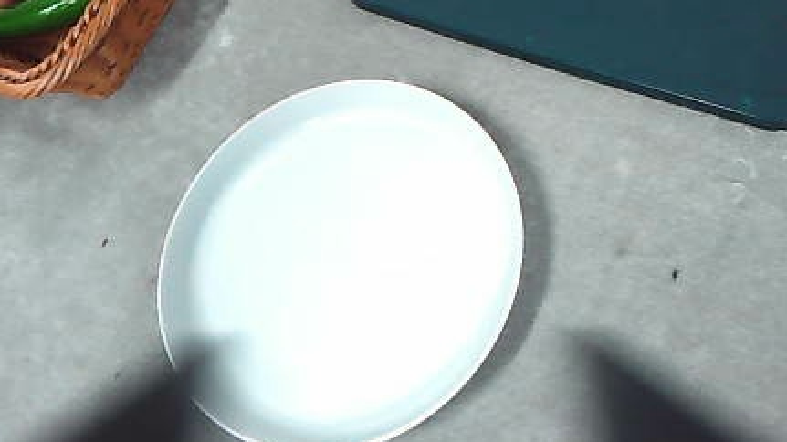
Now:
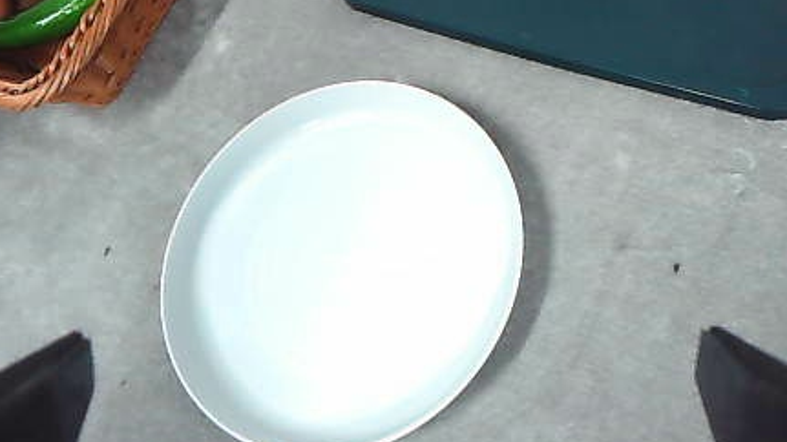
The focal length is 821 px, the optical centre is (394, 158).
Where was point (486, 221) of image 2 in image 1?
[486, 223]
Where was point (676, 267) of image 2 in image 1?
[675, 274]
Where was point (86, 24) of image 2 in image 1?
[90, 15]
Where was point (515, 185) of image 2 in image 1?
[516, 188]
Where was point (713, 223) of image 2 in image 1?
[712, 231]
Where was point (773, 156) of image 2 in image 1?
[774, 166]
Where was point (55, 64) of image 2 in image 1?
[58, 54]
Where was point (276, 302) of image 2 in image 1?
[274, 298]
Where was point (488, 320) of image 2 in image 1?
[486, 322]
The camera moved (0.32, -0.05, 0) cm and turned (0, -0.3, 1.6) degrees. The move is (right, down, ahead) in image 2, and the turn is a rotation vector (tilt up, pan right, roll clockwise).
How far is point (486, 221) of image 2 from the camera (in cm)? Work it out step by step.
Same point in image 1: (486, 223)
Lens distortion: small
With the camera's turn undone = (486, 223) rotated by (0, 0.3, -1.6) degrees = (492, 220)
Shift in x = 492 - 486 = 6 px, too small to triangulate
Depth ~ 38.7 cm
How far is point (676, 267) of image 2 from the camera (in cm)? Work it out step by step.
Same point in image 1: (675, 274)
Lens distortion: small
With the camera's turn undone = (675, 274) rotated by (0, 0.3, -1.6) degrees = (683, 266)
Shift in x = 683 - 676 = 7 px, too small to triangulate
Depth ~ 35.9 cm
